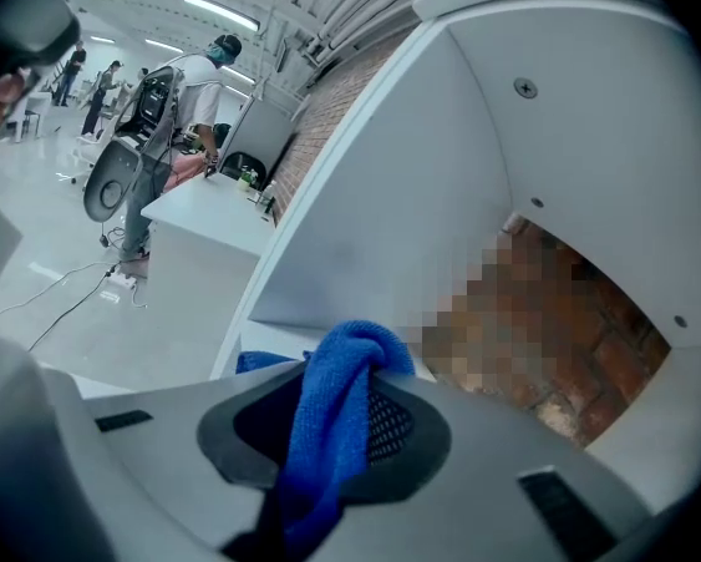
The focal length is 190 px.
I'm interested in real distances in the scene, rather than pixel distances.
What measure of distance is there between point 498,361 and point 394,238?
0.868ft

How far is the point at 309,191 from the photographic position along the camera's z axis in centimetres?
9.5

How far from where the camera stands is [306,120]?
4.997ft

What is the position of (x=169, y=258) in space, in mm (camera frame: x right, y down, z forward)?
(-689, -81, 533)

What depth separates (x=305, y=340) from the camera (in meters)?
0.146

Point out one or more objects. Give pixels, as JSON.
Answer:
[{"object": "blue cloth", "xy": [338, 420]}]

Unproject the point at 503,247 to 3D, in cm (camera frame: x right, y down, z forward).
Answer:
(25.2, -5.2, 26.5)

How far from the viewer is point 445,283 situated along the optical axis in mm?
222

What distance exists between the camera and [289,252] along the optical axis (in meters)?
0.103

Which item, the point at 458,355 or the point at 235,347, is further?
the point at 458,355

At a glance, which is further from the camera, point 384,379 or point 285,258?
point 285,258

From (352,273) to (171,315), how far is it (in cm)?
99.2

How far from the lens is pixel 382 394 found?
0.074 metres

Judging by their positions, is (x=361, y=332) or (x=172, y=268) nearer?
(x=361, y=332)

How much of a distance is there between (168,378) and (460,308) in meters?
1.470

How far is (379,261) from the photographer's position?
0.142 m

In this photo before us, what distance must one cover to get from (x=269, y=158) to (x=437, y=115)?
7.025 feet

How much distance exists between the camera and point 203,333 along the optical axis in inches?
30.67
